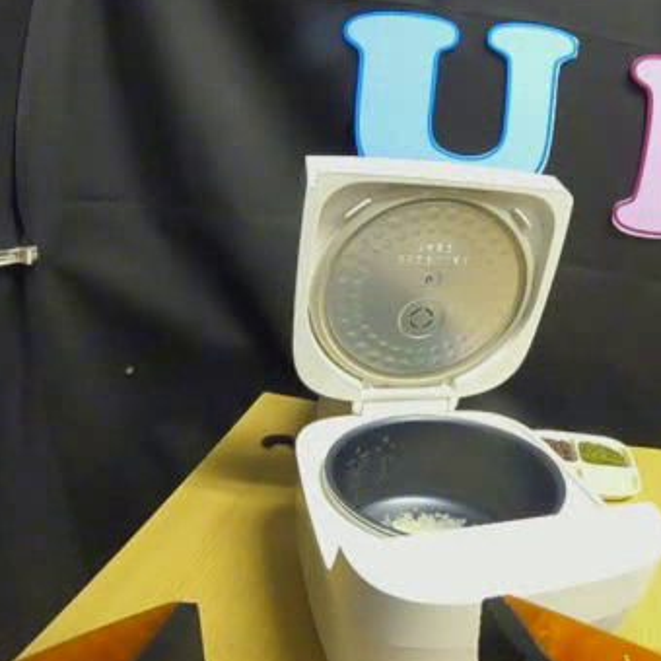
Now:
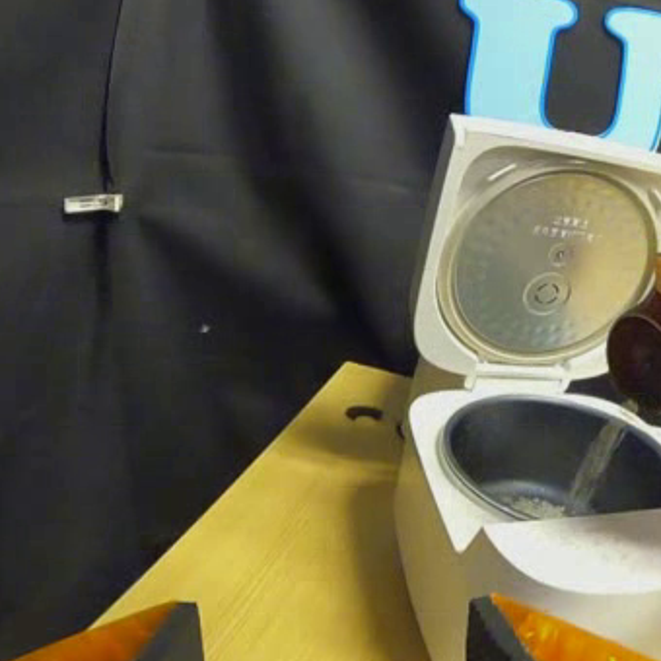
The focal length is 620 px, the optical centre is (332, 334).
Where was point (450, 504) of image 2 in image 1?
[326, 526]
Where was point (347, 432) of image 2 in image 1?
[261, 460]
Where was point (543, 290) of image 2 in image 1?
[417, 315]
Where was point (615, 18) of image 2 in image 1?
[498, 34]
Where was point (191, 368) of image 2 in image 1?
[119, 406]
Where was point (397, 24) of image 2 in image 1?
[285, 59]
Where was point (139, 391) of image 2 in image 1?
[72, 431]
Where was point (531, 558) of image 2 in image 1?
[392, 574]
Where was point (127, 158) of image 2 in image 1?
[39, 210]
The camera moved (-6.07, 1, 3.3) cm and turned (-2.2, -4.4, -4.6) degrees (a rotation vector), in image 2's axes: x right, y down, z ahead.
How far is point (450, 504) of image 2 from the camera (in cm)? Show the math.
Match in image 1: (326, 526)
Lens distortion: too large to triangulate
Depth by eye ≈ 40.3 cm
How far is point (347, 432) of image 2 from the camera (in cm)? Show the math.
Match in image 1: (261, 460)
Lens distortion: too large to triangulate
Depth by eye ≈ 76.3 cm
